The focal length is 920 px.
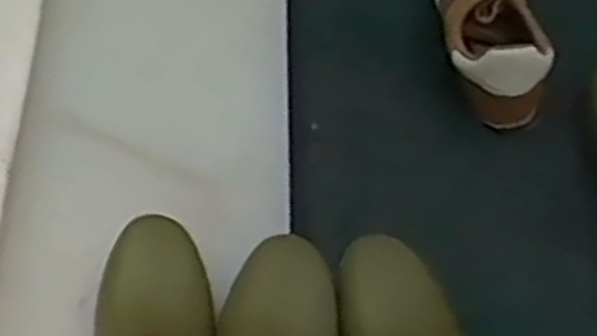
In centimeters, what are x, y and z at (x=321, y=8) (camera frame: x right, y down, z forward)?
(2.2, -16.1, 95.3)

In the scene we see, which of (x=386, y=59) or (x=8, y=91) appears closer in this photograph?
(x=8, y=91)

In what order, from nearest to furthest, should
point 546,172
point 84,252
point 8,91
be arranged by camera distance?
point 84,252, point 8,91, point 546,172

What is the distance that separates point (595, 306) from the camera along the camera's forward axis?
82.0cm

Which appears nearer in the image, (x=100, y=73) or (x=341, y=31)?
(x=100, y=73)

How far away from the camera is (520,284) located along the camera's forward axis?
2.704ft

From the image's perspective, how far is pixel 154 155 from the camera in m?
0.790

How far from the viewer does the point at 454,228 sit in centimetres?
85.4

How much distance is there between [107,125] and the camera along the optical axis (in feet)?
2.626

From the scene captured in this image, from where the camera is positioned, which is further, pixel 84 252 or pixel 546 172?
pixel 546 172

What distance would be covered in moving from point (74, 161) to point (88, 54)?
12.6cm

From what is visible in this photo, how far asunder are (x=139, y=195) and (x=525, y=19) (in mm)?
431

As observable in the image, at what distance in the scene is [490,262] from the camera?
83.6cm

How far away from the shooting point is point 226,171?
0.804 meters

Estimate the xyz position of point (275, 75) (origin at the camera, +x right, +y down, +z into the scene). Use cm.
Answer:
(-2.3, -8.7, 88.3)

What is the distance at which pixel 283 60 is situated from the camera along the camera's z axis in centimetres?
89.4

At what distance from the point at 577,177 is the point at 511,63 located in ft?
0.408

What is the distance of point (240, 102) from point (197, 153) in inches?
2.98

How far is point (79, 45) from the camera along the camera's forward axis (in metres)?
0.858

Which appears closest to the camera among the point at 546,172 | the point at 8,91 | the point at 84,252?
the point at 84,252

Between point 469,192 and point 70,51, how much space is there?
39.6cm

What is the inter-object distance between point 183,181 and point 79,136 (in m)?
0.100

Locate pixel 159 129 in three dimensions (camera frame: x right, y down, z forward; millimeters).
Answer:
(-123, -34, 806)
